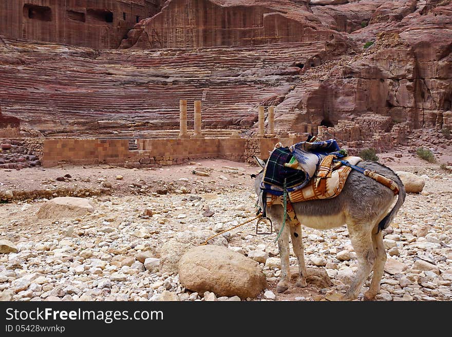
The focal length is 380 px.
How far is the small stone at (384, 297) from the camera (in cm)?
353.5
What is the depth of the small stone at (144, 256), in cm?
470.7
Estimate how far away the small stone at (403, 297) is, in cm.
351.8
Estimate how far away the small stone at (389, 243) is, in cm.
510.5
